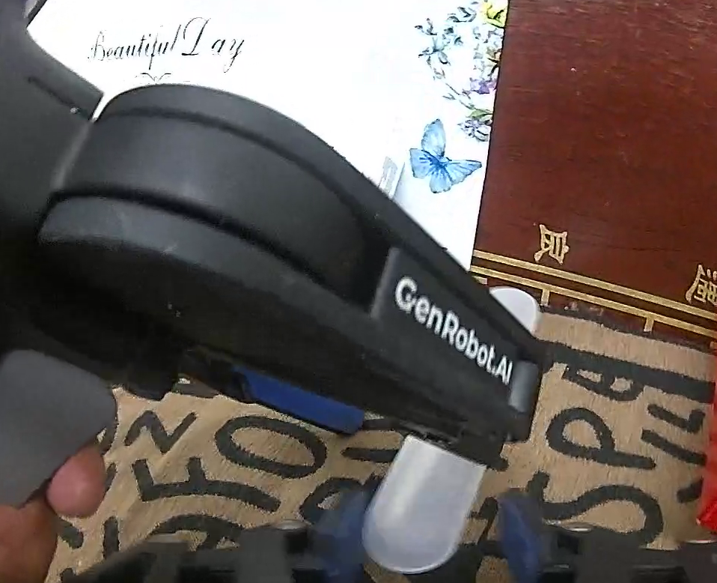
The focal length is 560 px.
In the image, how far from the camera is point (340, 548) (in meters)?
0.089

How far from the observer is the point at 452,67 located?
23.7cm

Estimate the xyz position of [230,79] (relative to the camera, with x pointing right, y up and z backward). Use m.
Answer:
(-0.078, 0.127, -0.311)

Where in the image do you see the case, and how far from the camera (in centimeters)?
(421, 510), 13.4 centimeters

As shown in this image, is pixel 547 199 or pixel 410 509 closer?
pixel 410 509

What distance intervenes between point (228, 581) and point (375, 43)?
24.1 cm

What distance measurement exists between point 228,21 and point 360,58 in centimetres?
9.4

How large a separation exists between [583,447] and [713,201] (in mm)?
120

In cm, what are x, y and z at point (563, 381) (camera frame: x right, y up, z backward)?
(7.6, -3.3, -19.8)

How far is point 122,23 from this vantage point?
1.117 ft

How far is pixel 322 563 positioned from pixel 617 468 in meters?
0.118

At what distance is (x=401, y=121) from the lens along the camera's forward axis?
0.864ft

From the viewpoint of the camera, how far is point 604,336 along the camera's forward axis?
22.2 centimetres

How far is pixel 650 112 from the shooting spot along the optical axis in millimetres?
199

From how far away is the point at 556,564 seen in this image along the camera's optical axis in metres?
0.079

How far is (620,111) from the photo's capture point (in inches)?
8.09

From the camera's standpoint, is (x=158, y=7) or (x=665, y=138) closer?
(x=665, y=138)

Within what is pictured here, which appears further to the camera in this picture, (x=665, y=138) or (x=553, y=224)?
(x=553, y=224)
